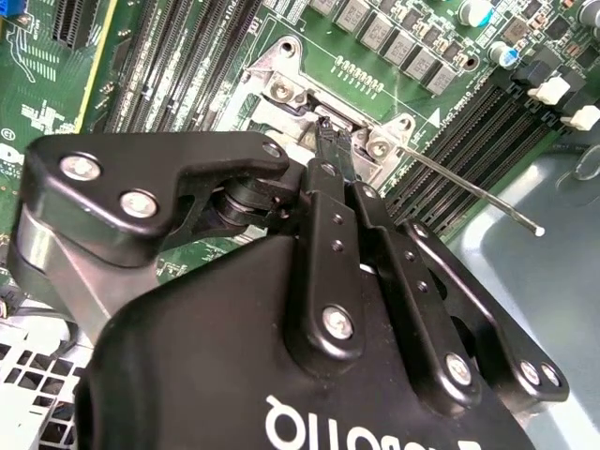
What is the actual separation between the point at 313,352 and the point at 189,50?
116 millimetres

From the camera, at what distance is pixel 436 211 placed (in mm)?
177

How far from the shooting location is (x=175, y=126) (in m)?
0.149

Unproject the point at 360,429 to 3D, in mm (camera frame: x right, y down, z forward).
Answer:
(10, 35, 62)

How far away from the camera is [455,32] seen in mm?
133

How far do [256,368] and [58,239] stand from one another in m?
0.046

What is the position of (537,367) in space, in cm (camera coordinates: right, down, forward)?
(6.1, 3.7, 9.4)

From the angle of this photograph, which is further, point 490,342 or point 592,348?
point 592,348

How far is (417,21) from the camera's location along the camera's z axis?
13.0cm

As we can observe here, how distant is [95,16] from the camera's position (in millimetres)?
125

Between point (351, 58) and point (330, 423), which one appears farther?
point (351, 58)

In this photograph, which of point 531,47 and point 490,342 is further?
point 531,47

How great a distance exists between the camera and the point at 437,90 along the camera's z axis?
0.456 ft

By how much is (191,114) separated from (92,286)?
0.313ft

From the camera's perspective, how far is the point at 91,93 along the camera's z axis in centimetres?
11.2

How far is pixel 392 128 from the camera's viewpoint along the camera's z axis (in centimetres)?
15.2

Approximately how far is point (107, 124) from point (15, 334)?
0.190 m
